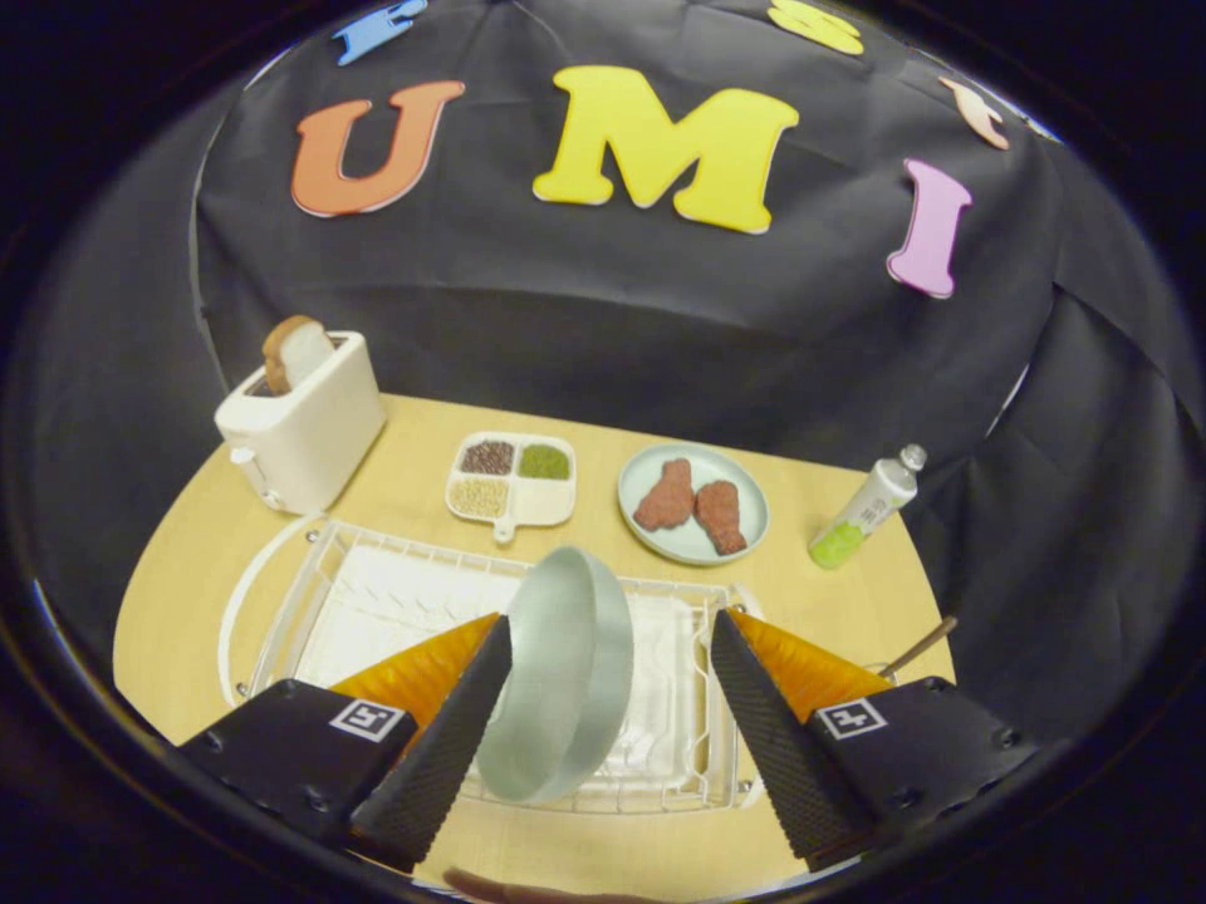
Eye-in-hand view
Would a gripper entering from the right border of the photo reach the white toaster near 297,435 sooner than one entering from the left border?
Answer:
no
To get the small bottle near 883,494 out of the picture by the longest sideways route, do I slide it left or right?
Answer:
left
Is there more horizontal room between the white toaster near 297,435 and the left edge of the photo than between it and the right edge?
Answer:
no
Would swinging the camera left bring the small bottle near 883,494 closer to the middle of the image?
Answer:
no
